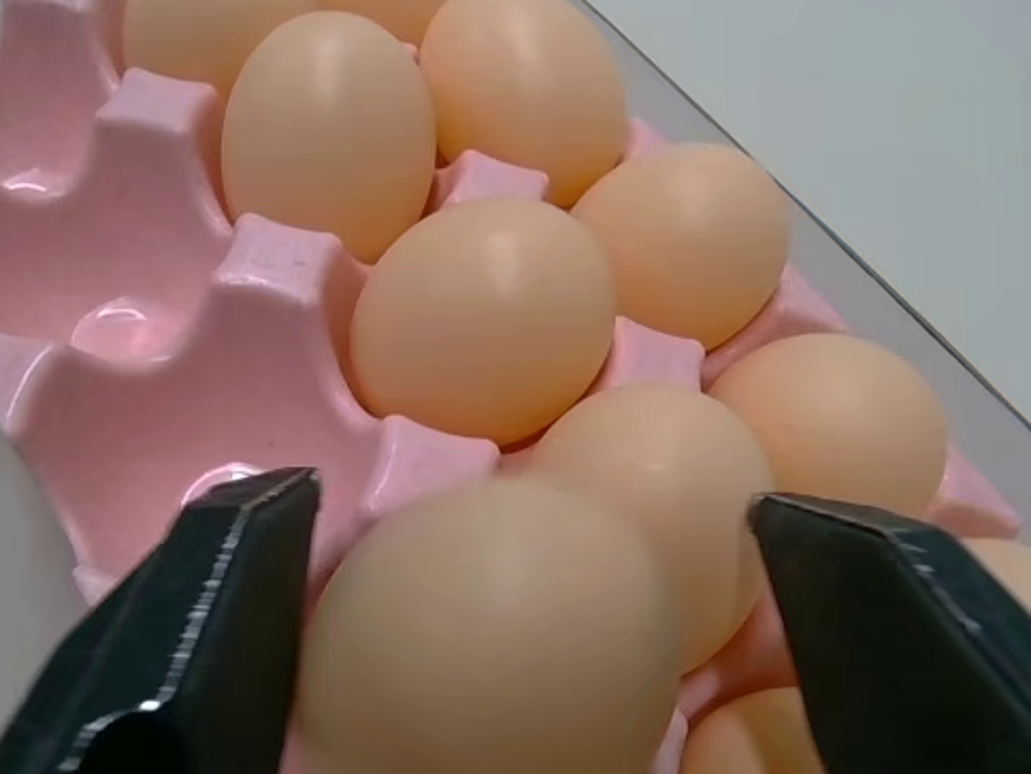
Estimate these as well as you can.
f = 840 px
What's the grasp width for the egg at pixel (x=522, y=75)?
0.045 metres
